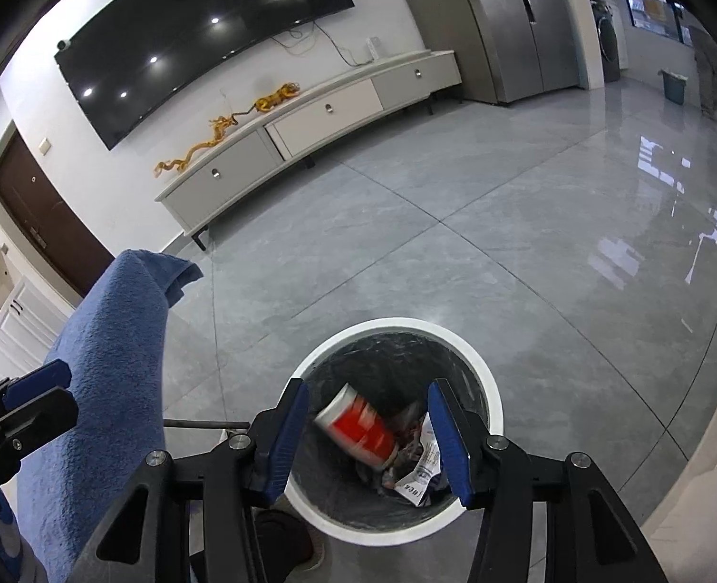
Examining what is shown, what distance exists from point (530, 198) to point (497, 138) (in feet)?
1.628

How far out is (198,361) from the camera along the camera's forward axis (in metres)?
0.850

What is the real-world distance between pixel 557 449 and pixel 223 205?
1.571 m

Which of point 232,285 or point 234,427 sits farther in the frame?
point 232,285

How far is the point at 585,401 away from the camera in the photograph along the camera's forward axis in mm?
372

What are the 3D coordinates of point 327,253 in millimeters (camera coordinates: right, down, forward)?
(-97, -119, 918)

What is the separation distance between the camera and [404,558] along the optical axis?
32.7 centimetres

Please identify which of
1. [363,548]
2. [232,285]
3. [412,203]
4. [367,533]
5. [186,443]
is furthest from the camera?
[232,285]

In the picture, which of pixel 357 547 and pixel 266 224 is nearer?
pixel 357 547

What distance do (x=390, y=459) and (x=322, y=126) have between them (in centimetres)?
144.3

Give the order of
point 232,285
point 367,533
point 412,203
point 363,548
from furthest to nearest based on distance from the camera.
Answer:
point 232,285, point 412,203, point 363,548, point 367,533

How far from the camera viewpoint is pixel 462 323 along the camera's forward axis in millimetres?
579

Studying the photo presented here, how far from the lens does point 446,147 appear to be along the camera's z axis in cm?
112.2

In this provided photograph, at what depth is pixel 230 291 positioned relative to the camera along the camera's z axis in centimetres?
102.1

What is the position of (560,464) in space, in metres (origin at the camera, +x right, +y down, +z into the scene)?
(0.060, 0.050, 0.060)

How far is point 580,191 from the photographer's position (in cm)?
68.5

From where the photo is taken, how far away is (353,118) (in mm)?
1330

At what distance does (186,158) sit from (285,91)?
2.005 feet

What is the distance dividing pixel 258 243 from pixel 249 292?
0.285 meters

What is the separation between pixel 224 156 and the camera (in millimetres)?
1187

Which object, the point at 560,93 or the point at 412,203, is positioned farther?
the point at 560,93

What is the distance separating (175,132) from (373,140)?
110.6cm

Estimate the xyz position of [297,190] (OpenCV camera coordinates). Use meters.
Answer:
(-0.299, -0.495, 1.357)
